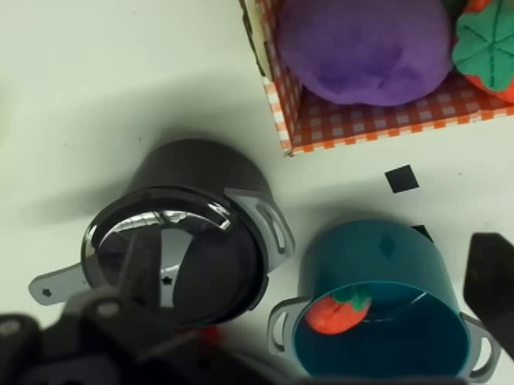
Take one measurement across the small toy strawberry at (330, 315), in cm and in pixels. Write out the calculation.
Actual size ≈ 4.9 cm
Edge pixels: (309, 327), (369, 294)
Apparent size = √((369 - 309)² + (327 - 294)²) = 68 px
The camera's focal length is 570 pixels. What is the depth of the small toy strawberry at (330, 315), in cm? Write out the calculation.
Depth = focal length · actual size / apparent size = 570 · 4.9 / 68 = 41.1 cm
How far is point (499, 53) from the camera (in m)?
0.246
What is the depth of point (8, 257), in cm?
51.0
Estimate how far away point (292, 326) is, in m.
0.386
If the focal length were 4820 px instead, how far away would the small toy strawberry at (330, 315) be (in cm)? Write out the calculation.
Depth = focal length · actual size / apparent size = 4820 · 4.9 / 68 = 347.3 cm
